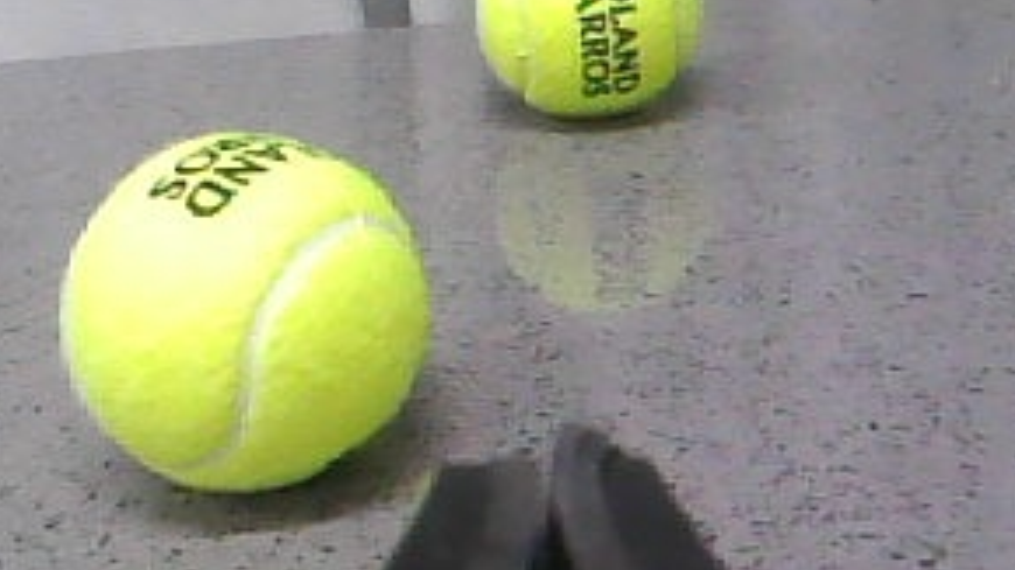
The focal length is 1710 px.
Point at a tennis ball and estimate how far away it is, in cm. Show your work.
Pixel: (243, 288)
Edge pixels: (61, 311), (428, 311)
Apparent span = 428 - 61 = 367 px
Actual span ≈ 6.8 cm
Distance from the camera = focal length * actual span / apparent span = 1710 * 6.8 / 367 = 31.7 cm
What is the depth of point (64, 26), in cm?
65.9
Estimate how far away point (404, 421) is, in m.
0.356
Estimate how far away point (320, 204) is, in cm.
31.4
